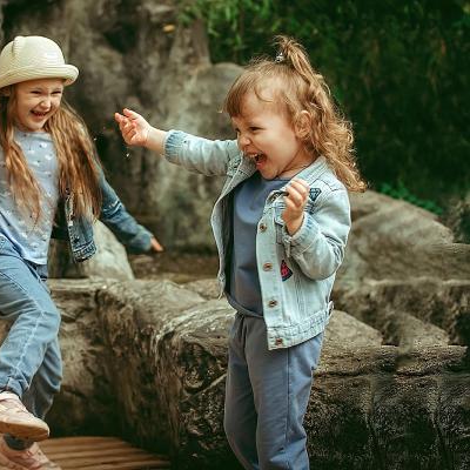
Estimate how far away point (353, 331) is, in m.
7.124
